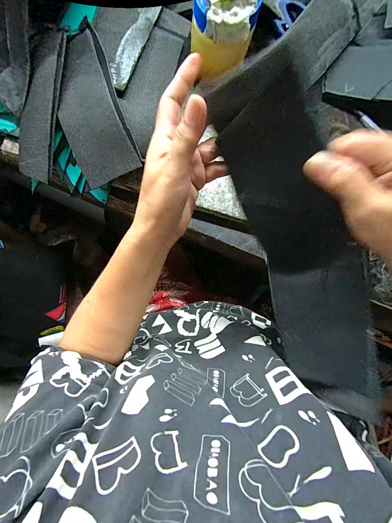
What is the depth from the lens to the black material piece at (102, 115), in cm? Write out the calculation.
Edges: (68, 42), (116, 178)
True span across the line of sight ≈ 17.9 cm
Apparent span = √((116 - 68)² + (178 - 42)²) = 144 px
Focal length ≈ 230 px
Distance from the camera = focal length · true span / apparent span = 230 · 17.9 / 144 = 28.6 cm
